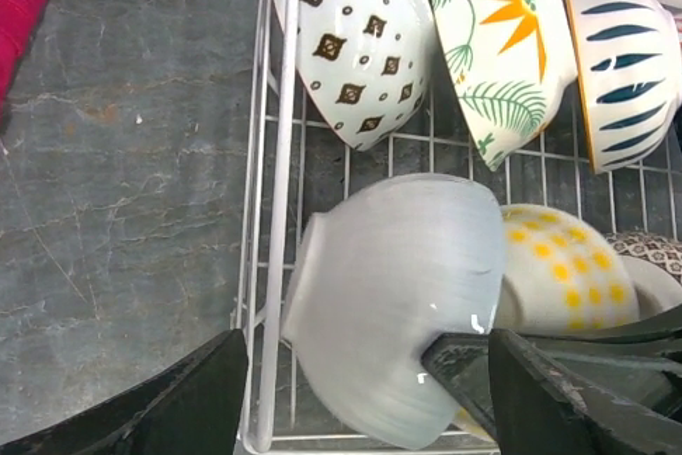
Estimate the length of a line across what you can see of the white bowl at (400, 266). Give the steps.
True size ≈ 10.3 cm
Edges: (354, 428), (429, 174)
Apparent size = √((429 - 354)² + (428 - 174)²) = 265 px
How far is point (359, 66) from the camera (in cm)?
23.6
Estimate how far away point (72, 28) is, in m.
0.324
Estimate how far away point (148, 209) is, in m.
0.318
